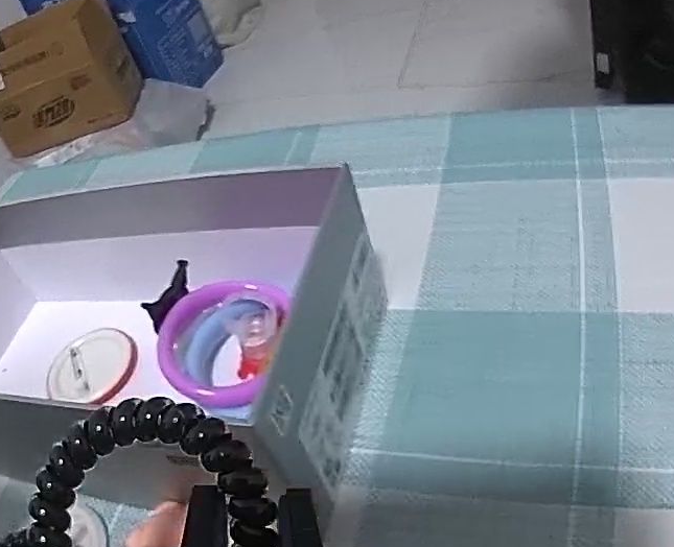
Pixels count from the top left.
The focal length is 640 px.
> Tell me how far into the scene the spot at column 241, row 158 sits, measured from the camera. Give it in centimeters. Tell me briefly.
Estimated at 34.6 cm.
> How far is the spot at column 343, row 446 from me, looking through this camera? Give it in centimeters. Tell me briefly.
I'd estimate 19.3 cm.
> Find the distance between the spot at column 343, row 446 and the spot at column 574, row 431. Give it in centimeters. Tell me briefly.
About 7.2 cm apart.
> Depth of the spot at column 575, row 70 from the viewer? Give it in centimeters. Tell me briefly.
Roughly 112.0 cm from the viewpoint.
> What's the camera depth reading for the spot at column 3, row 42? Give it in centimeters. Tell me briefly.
That's 110.4 cm.
